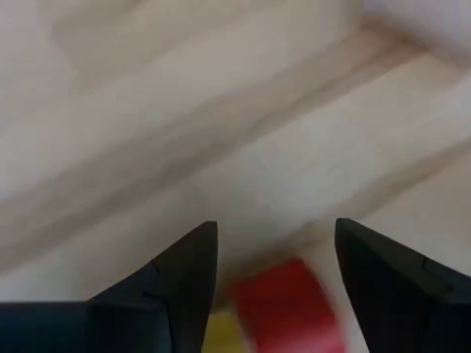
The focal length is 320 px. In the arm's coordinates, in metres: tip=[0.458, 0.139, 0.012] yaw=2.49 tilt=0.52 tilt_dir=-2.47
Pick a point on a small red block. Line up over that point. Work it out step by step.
Small red block: at (282, 299)
Going straight down, the gripper lands at: (266, 232)
Error right in the image ≈ 0.001 m
Error up in the image ≈ -0.022 m
Image right, in the arm's axes = (cos(yaw), sin(yaw)) = (cos(2.49), sin(2.49)) = (-0.795, 0.606)
Image up, in the arm's axes = (-sin(yaw), cos(yaw)) = (-0.606, -0.795)
Move = error right × image right + error up × image up = 0.001 × (-0.795, 0.606) + (-0.022) × (-0.606, -0.795) = (0.013, 0.018) m
New position = tip + move = (0.458, 0.139) + (0.013, 0.018) = (0.471, 0.157) m
Distance to move = √(0.013² + 0.018²) = 0.022 m
Lined up before moving (within 0.02 m)? 0.022 ≥ 0.02, so no
